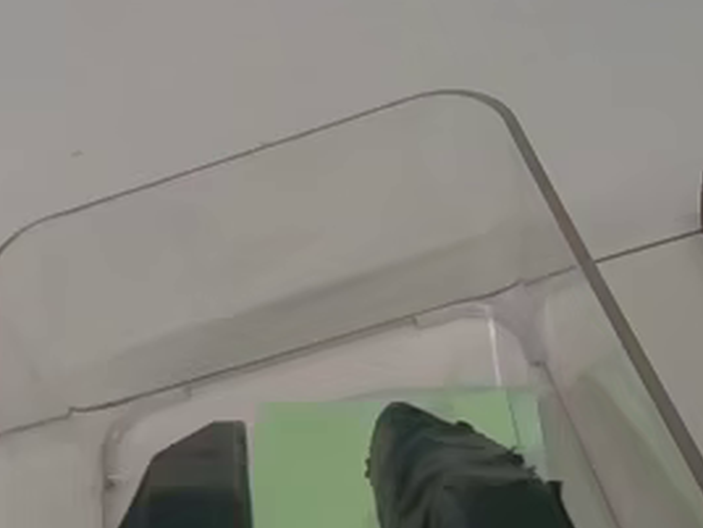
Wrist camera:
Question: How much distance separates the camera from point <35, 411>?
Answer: about 23.6 cm

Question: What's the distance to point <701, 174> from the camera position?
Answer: about 25.8 cm

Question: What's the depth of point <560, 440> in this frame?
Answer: about 22.7 cm

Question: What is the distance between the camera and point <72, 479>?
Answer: about 23.5 cm

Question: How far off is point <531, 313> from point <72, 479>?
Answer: about 11.5 cm

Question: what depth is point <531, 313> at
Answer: about 25.1 cm

